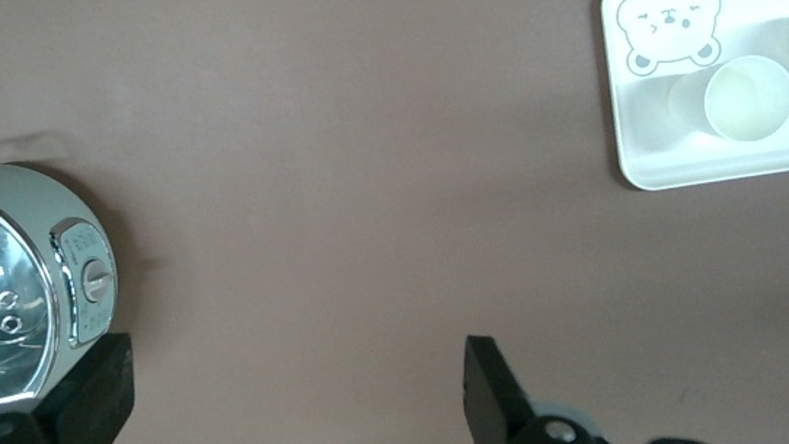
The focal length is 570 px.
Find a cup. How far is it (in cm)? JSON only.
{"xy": [751, 96], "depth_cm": 49.2}
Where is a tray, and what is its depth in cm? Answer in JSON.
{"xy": [649, 149], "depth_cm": 57.7}
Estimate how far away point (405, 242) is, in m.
0.604
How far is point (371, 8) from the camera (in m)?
0.587
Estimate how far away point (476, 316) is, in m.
0.606
